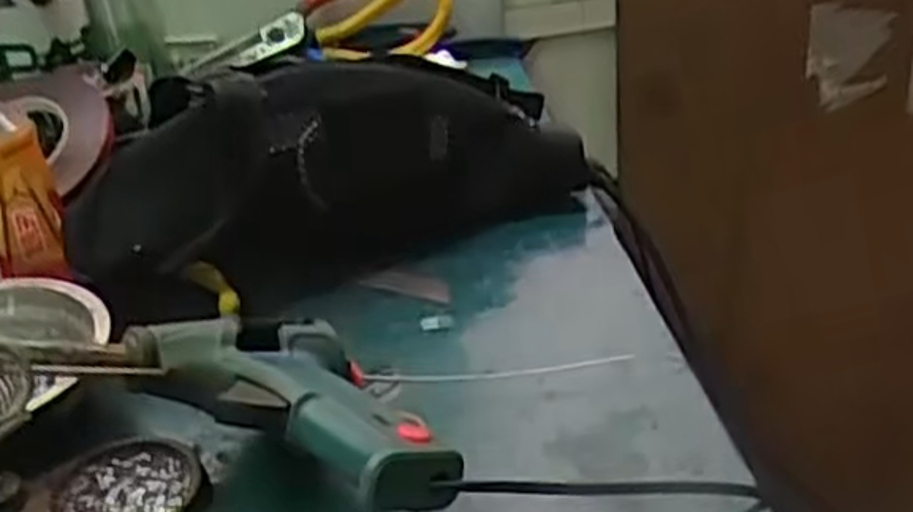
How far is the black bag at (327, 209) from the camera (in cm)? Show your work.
Endpoints: (65, 219), (582, 143)
True size: about 27.8 cm
Apparent size = sqrt((582 - 65)^2 + (219 - 143)^2) = 523 px
Focal length: about 1050 px
Depth = focal length * true size / apparent size = 1050 * 27.8 / 523 = 55.8 cm
